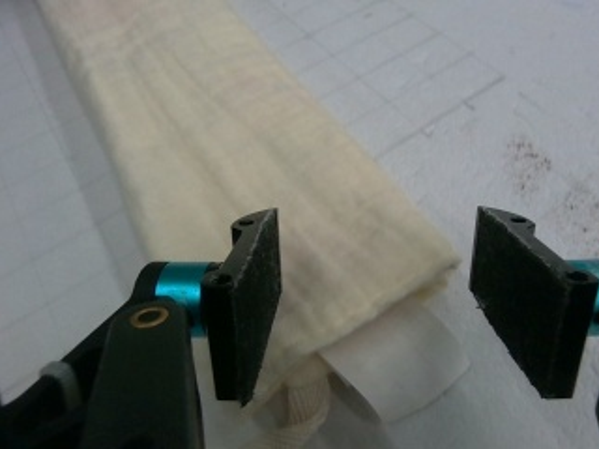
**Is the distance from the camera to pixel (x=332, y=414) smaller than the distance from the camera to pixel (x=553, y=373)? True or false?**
False

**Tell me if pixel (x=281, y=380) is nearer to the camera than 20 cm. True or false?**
True

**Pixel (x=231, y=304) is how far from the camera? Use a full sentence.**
In this image, the depth of pixel (x=231, y=304) is roughly 6.6 cm.

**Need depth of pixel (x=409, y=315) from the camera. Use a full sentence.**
From where the picture was taken, pixel (x=409, y=315) is about 11.1 cm away.

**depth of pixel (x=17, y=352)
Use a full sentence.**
The camera depth at pixel (x=17, y=352) is 12.9 cm.

